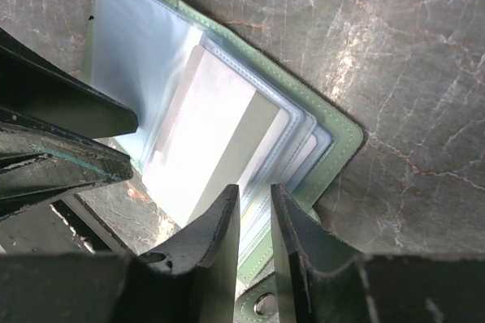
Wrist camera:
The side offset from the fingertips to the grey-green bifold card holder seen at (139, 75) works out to 6.2 cm left.
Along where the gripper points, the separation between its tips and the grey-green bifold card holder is 6.7 cm.
